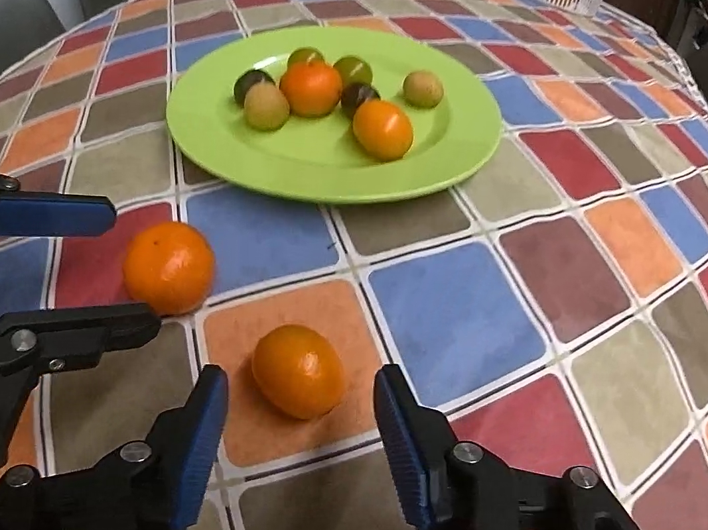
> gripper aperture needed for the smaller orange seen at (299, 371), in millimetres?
Best guess: 30 millimetres.
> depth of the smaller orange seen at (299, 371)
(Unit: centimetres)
Roughly 13.2 centimetres.
